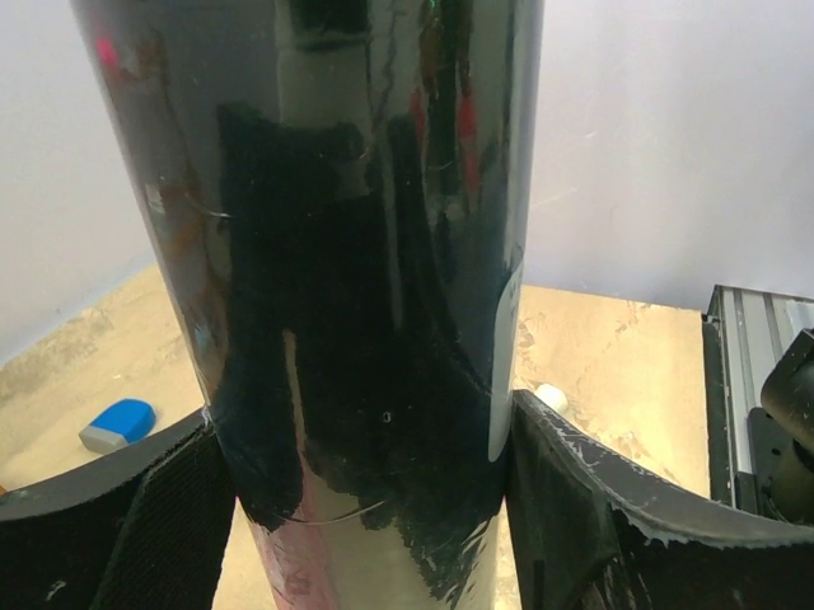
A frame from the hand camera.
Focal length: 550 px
Tell me the gap between the fingertips and the tube. Answer: The tube sits 9.9cm from the gripper's fingertips.
